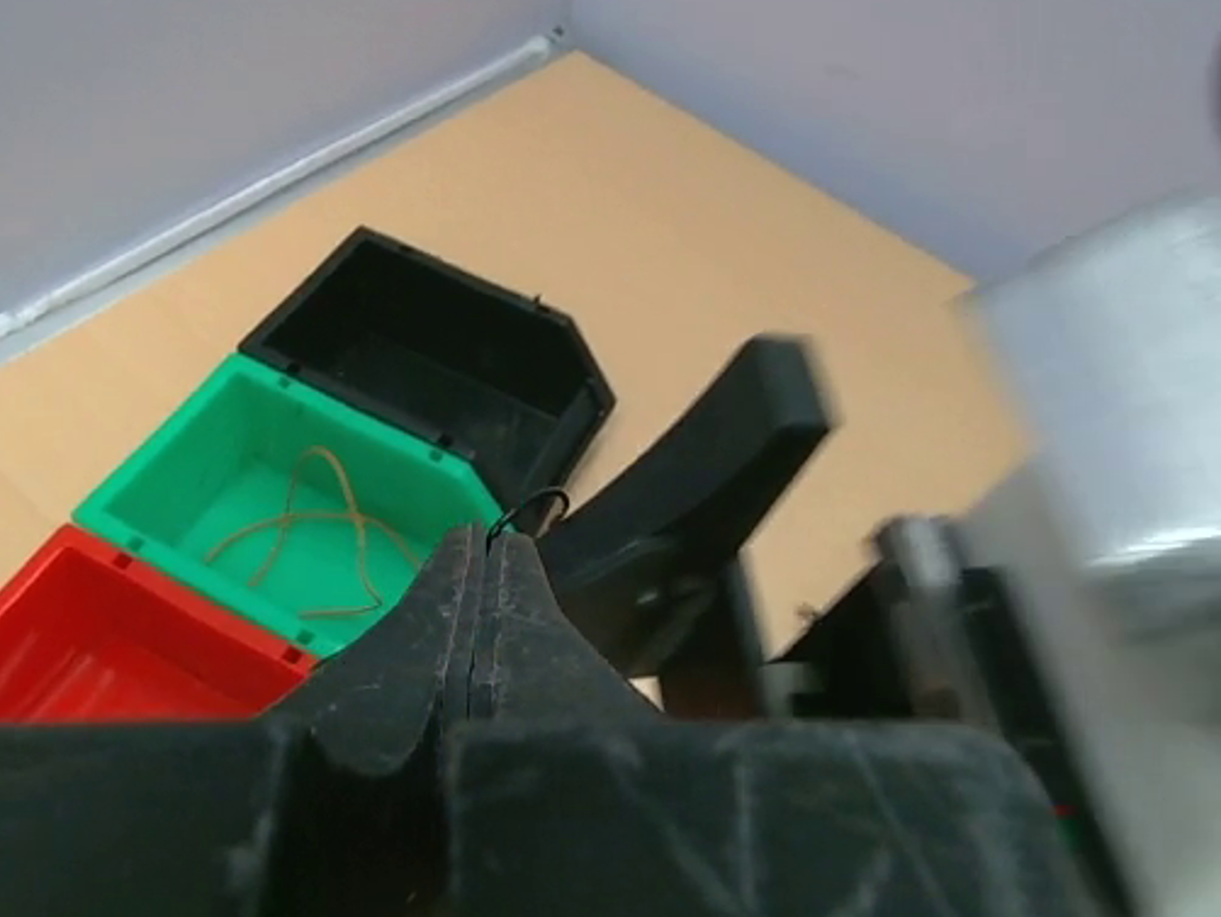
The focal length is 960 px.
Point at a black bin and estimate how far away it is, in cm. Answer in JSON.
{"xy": [436, 351], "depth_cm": 59.7}
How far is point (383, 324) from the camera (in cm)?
59.9
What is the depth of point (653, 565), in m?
0.172
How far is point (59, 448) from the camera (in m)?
0.531
